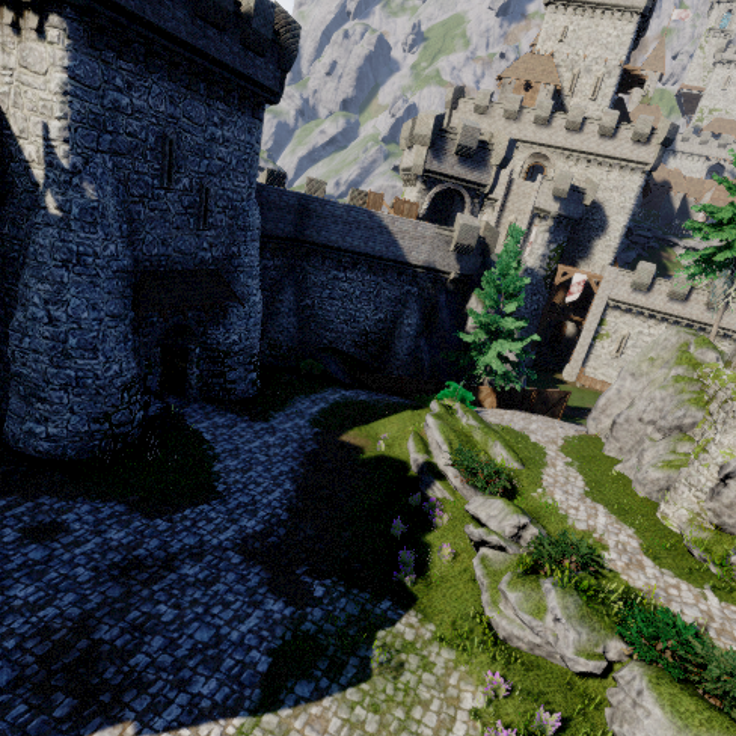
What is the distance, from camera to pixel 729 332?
4042cm

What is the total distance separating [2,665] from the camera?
9.93 meters

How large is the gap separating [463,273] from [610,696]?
26.3 m

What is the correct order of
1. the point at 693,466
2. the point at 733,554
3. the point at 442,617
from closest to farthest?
the point at 442,617 → the point at 733,554 → the point at 693,466

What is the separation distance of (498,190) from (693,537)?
38688 mm

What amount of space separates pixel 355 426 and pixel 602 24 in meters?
56.8

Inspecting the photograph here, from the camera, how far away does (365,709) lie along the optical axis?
10228 millimetres

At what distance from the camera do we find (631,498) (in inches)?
717

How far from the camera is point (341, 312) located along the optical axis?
1284 inches

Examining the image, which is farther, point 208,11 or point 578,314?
point 578,314

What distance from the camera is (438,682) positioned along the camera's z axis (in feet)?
36.8

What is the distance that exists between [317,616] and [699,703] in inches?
347

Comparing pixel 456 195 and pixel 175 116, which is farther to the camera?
pixel 456 195

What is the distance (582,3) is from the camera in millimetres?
55248

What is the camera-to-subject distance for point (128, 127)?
55.7 ft

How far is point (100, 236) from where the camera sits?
54.0 feet

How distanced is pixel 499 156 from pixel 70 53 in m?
26.4

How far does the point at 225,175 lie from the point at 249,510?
14.5 metres

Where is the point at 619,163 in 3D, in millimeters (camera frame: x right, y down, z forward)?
(23708, -19074, 46570)

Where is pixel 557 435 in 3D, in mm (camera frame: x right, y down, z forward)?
(9477, 3411, 23723)

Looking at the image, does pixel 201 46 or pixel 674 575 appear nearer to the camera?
pixel 674 575

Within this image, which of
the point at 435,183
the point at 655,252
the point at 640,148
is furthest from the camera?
the point at 655,252

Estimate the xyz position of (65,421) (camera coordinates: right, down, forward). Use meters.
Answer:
(-10.67, 1.95, 17.19)
